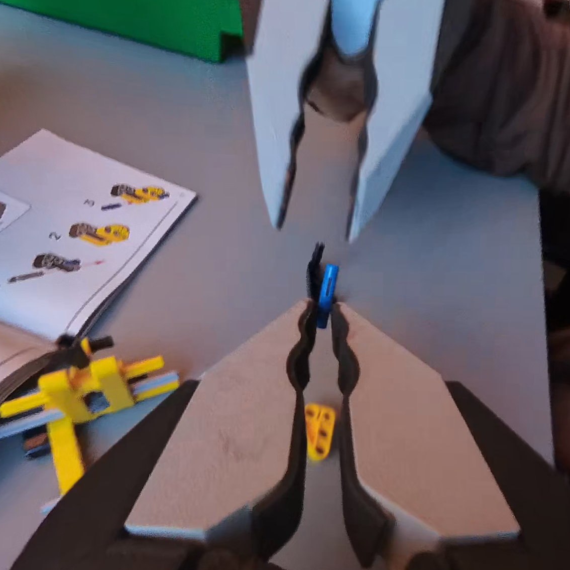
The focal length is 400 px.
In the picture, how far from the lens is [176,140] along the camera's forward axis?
0.976ft

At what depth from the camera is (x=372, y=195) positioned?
0.557 feet

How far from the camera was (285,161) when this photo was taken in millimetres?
169

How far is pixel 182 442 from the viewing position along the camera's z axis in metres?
0.078

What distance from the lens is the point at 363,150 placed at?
17.0 cm

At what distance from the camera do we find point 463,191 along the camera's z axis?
313mm

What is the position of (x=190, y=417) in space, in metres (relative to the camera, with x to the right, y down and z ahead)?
(-0.019, 0.029, 0.084)

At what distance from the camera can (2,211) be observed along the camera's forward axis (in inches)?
9.36

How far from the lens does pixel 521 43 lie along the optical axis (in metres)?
0.275

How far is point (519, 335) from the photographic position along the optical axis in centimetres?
23.6
